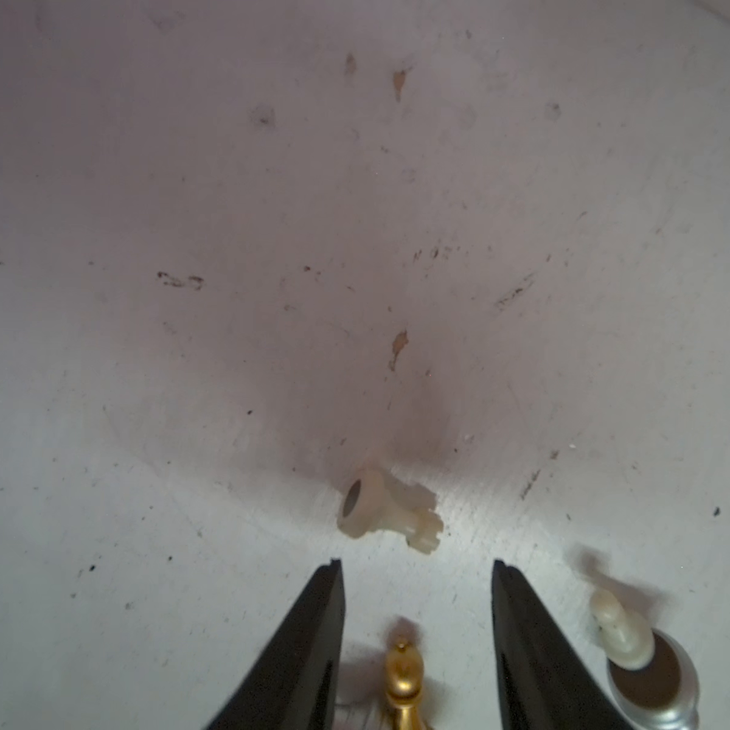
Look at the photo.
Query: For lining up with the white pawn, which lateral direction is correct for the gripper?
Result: right
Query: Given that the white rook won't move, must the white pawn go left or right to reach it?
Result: left
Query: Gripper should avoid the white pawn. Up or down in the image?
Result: up
